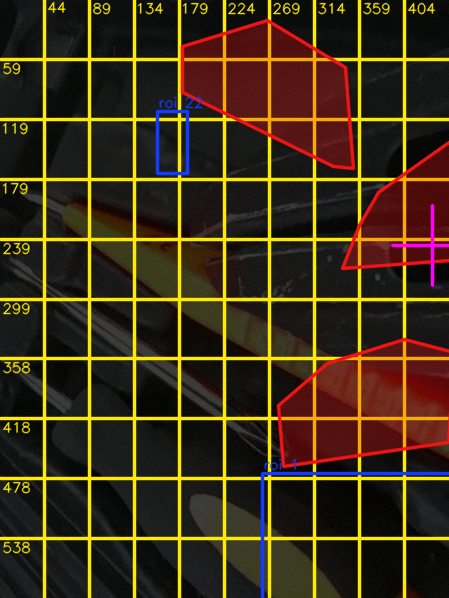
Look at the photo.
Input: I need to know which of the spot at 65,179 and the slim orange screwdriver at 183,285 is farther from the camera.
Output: spot at 65,179
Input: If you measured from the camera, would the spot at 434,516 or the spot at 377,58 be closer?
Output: spot at 434,516
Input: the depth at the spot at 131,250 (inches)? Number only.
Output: 4.3
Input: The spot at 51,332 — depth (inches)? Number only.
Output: 4.9
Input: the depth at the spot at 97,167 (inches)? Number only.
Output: 4.8
